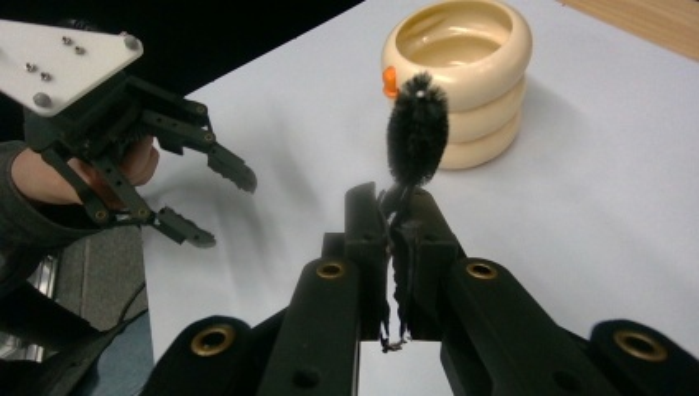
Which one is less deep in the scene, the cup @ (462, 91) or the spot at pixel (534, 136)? The cup @ (462, 91).
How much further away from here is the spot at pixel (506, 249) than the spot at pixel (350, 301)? 0.187 m.
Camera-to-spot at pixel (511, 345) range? 0.053 m.
